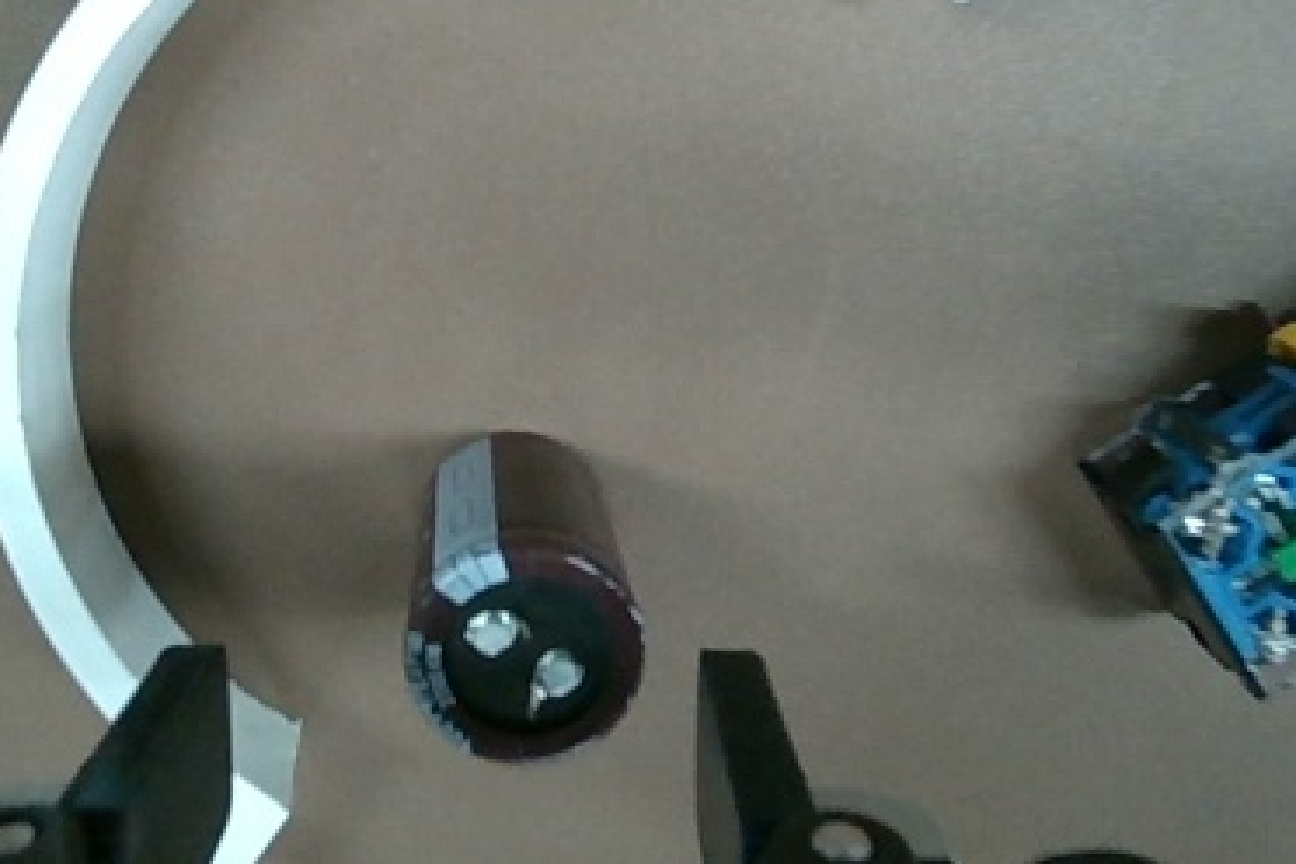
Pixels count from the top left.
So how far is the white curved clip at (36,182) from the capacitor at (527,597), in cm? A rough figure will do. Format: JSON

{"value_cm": 8}

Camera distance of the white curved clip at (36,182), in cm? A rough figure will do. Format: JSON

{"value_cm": 17}

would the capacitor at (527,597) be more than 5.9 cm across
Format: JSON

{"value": false}

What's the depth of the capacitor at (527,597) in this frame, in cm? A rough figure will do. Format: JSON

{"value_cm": 16}

